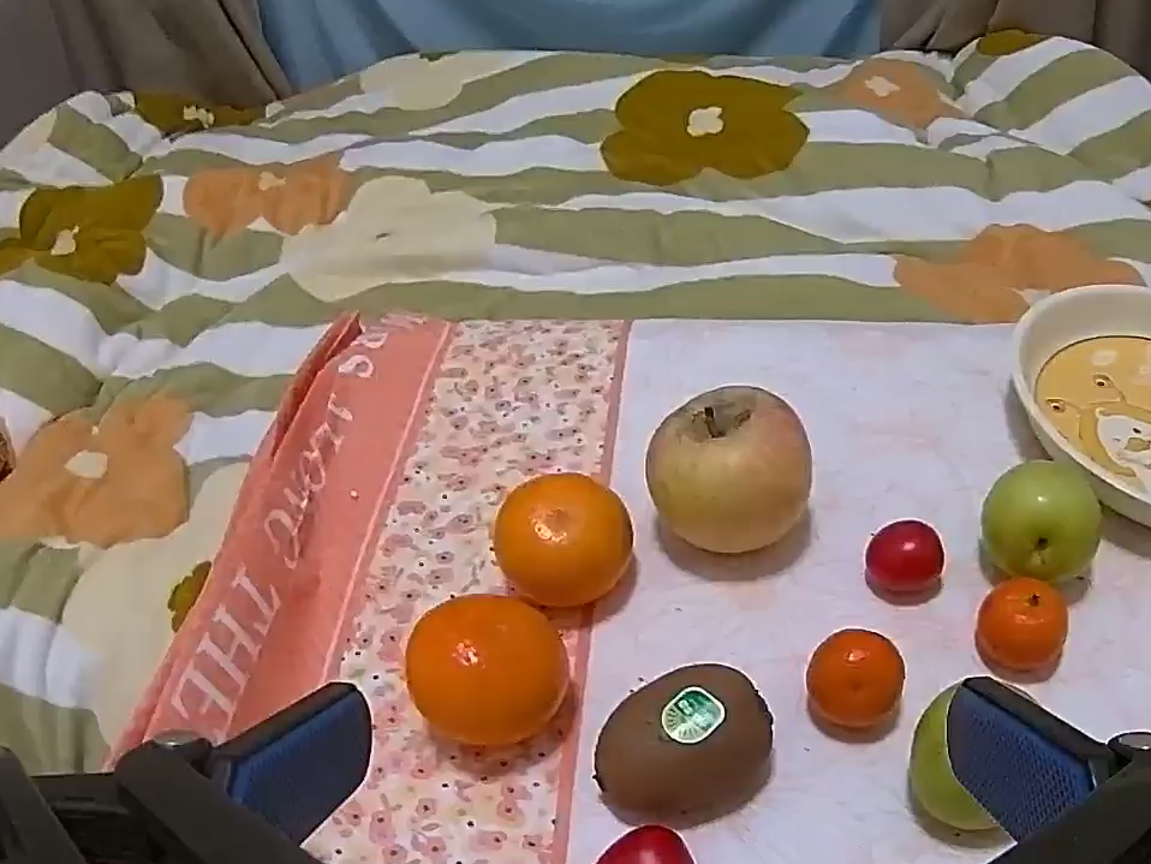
Seen from the camera, in which direction would pushing the cherry tomato near [902, 560] sideways never bring it nearer to the kiwi: right or left?
=> right
Which way does the cherry tomato near [902, 560] travel if it's shoved outward, away from the photo's middle, right or left?
=> right
If objects are stored in an array ordered by image column, with index 0 at the left, which gets the last index: the green apple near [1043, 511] or the kiwi?
=> the green apple
